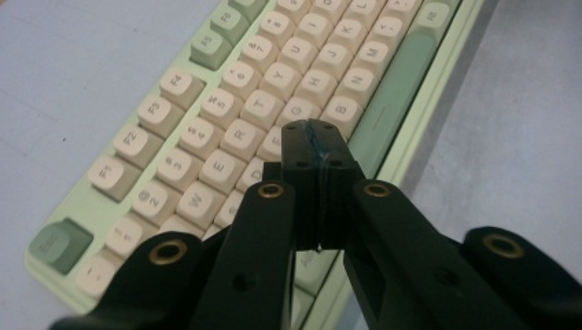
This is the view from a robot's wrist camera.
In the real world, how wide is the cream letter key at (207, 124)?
1.7 centimetres
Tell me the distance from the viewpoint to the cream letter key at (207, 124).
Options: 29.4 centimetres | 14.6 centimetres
14.6 centimetres
